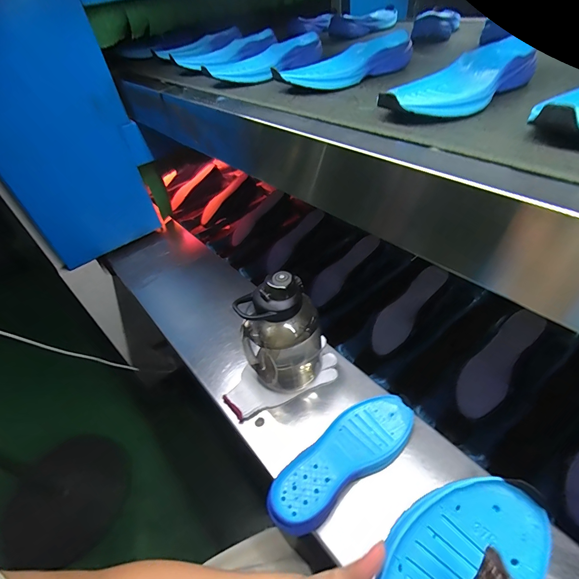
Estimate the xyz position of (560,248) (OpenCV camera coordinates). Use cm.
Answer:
(45.4, -6.9, 57.2)

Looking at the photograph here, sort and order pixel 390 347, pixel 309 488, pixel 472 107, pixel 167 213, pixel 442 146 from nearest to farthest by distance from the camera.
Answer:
pixel 442 146 → pixel 472 107 → pixel 309 488 → pixel 390 347 → pixel 167 213

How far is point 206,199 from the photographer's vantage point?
1.155 m

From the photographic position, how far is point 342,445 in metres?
0.517

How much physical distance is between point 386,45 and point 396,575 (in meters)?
0.714

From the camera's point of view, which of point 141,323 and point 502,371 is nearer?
point 502,371

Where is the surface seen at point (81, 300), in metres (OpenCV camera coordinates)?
(-0.564, 0.029, 0.928)

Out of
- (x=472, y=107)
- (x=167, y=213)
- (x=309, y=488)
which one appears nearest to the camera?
(x=472, y=107)

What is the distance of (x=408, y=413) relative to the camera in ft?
1.753

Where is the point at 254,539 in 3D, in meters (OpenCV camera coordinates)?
(-0.055, 0.394, 0.537)

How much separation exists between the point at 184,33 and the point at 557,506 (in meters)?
1.274

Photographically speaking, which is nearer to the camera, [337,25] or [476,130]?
[476,130]

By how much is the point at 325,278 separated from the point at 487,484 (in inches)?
22.92

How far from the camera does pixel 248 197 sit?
1107 mm

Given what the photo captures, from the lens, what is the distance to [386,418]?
1.778 feet

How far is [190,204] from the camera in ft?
3.739

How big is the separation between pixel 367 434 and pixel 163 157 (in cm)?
79.3

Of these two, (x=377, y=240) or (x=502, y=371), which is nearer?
(x=502, y=371)

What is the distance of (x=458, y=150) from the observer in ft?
1.112

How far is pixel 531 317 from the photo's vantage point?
61.5 centimetres

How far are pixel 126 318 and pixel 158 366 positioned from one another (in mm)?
208

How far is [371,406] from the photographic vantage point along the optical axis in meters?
0.557

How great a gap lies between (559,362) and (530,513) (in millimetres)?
485
